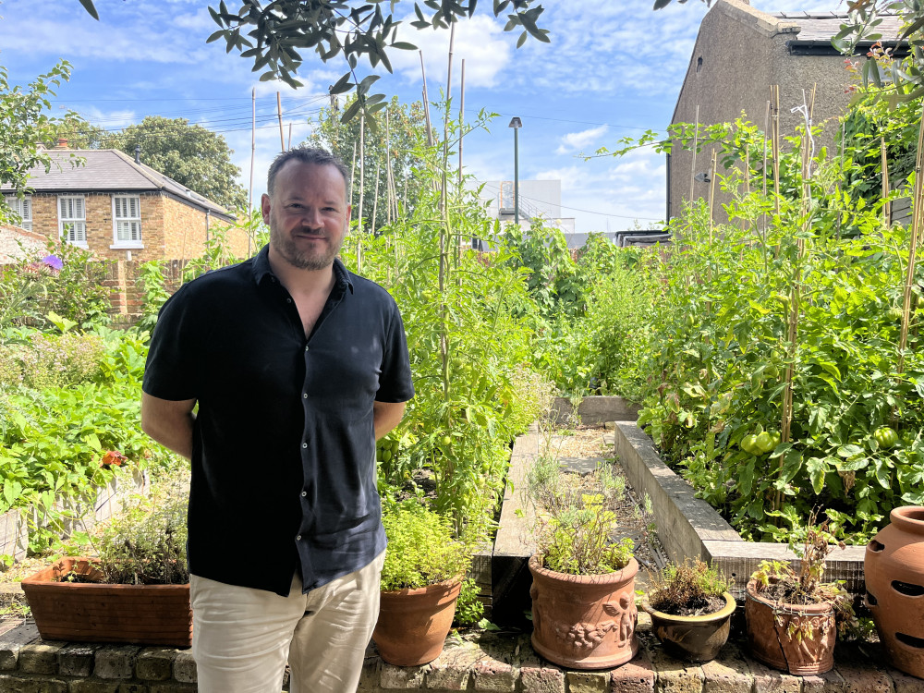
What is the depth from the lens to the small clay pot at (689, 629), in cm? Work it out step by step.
Opposite edges: (642, 606), (736, 606)
True size across the line of sight ≈ 35.3 cm
Size in pixels = 736 − 642 = 94 px
Focal length ≈ 690 px
Distance from the camera = focal length × true size ÷ size in pixels = 690 × 35.3 ÷ 94 = 259.1 cm
